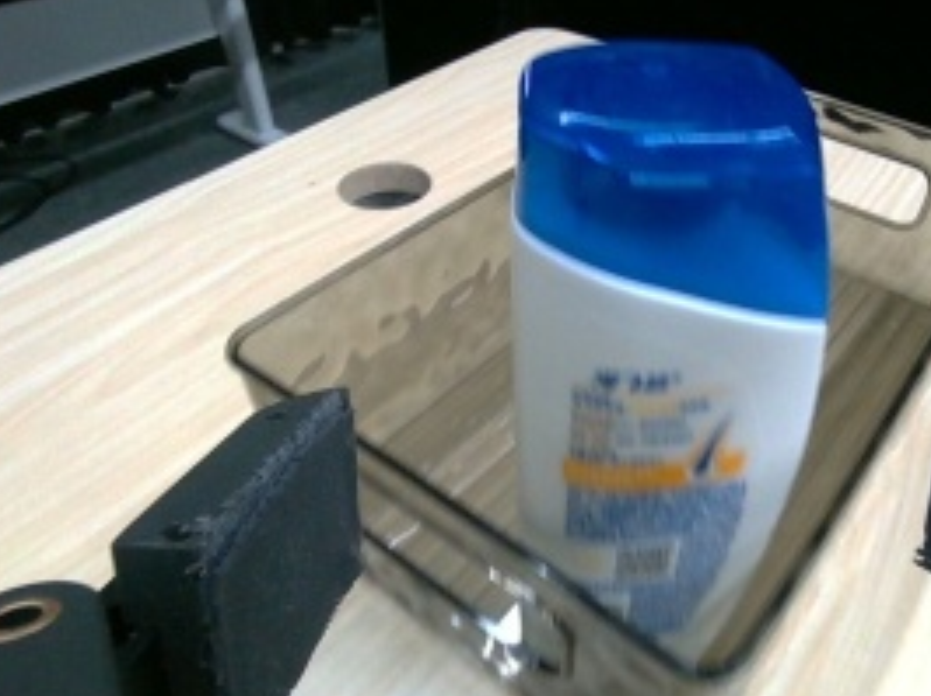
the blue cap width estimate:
4 cm
